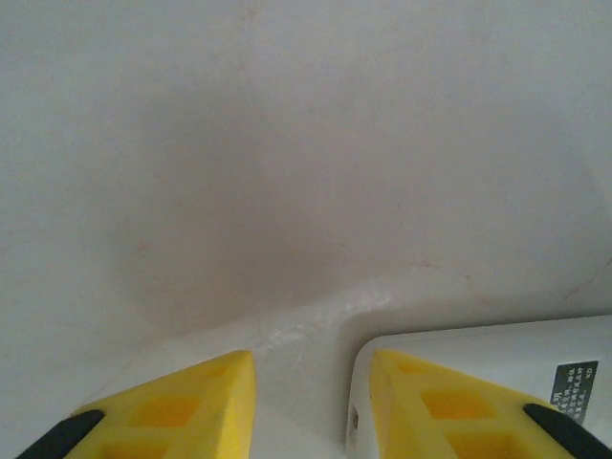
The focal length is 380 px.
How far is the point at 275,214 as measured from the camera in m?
0.104

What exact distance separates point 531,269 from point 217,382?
114 millimetres

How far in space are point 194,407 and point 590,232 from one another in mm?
143

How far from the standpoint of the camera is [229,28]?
9.0cm

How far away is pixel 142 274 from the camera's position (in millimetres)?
98

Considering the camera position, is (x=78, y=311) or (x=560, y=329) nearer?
(x=78, y=311)

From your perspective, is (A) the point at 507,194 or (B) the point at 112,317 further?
(A) the point at 507,194

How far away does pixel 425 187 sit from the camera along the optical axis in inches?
4.46

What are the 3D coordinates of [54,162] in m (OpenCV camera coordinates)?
(-0.059, -0.016, 0.087)

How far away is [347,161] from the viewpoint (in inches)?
4.14

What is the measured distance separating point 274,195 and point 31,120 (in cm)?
5.9

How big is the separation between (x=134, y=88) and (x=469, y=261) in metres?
0.110

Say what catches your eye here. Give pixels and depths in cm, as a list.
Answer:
- remote (497, 354): 12.0 cm

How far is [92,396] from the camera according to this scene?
0.103 m

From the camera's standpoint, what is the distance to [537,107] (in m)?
0.117

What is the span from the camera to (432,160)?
112 millimetres

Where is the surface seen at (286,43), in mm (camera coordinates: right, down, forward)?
(-5, -46, 94)
